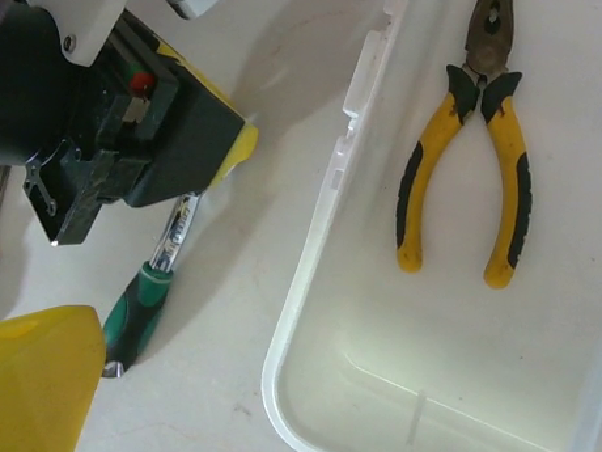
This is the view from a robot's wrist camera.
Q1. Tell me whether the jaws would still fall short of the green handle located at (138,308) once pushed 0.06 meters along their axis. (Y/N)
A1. Y

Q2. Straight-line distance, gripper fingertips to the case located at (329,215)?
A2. 0.091 meters

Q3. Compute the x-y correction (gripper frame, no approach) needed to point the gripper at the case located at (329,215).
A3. 0.010 meters to the left / 0.031 meters down

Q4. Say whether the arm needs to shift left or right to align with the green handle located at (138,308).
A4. left

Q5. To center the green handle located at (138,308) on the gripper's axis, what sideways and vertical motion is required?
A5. 0.111 meters to the left / 0.117 meters down

